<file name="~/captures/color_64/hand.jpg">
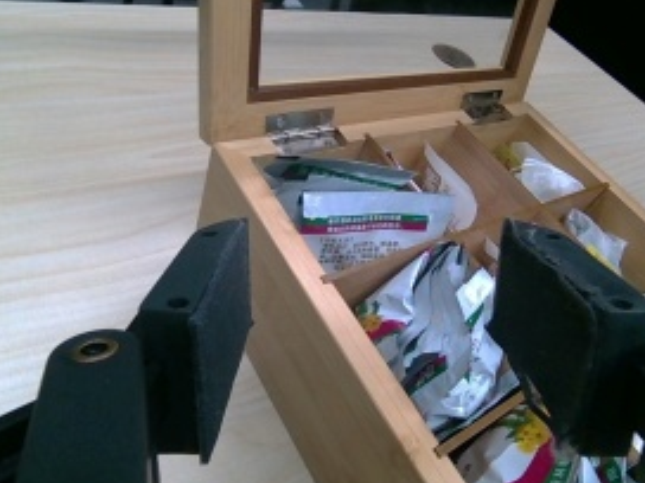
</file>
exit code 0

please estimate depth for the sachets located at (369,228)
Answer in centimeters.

21.6 centimeters.

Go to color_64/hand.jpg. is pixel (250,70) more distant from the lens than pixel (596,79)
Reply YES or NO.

NO.

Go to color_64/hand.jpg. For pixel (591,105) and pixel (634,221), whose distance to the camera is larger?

Pixel (591,105).

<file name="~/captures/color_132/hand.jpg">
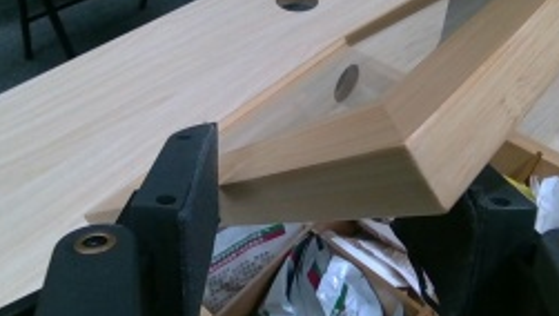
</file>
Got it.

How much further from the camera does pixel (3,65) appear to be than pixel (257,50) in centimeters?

97.5 centimeters.

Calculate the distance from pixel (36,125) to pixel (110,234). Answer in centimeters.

38.9 centimeters.

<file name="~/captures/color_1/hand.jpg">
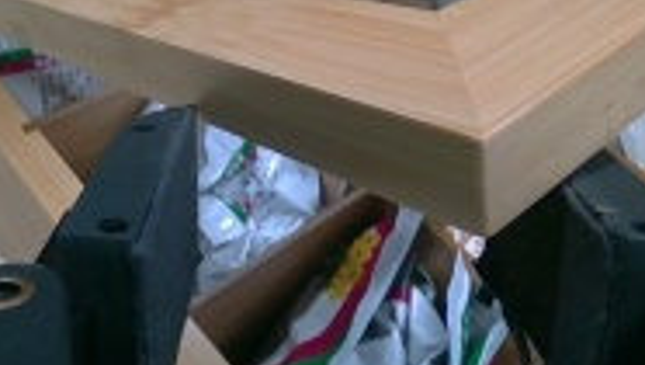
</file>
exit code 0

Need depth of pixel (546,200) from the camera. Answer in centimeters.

8.6 centimeters.

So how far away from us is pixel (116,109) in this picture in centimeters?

21.9 centimeters.

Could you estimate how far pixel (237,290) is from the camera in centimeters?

19.0 centimeters.

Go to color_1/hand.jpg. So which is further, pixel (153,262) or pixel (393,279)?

Pixel (393,279).

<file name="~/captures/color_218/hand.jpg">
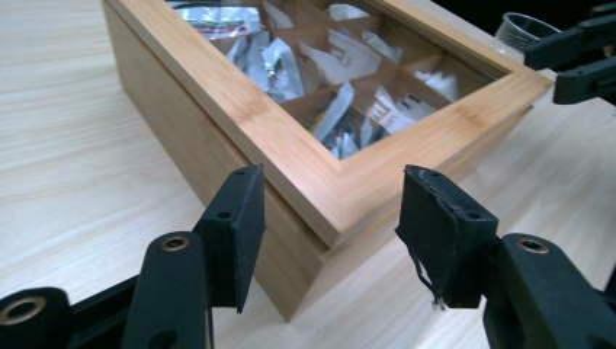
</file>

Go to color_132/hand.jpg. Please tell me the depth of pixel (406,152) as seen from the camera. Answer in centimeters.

6.9 centimeters.

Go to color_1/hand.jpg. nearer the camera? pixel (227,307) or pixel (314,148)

Pixel (314,148).

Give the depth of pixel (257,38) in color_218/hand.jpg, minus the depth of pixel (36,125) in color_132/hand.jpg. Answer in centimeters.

-20.9 centimeters.

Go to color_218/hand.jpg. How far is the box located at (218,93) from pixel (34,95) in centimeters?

19.3 centimeters.

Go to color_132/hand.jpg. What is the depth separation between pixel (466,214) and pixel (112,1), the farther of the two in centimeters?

162.2 centimeters.

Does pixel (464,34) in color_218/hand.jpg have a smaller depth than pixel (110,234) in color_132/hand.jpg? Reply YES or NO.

NO.

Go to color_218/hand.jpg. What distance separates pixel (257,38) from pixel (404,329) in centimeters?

19.9 centimeters.

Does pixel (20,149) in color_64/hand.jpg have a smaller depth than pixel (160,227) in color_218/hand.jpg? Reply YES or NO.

NO.

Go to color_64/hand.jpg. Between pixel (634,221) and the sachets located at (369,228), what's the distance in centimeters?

17.9 centimeters.

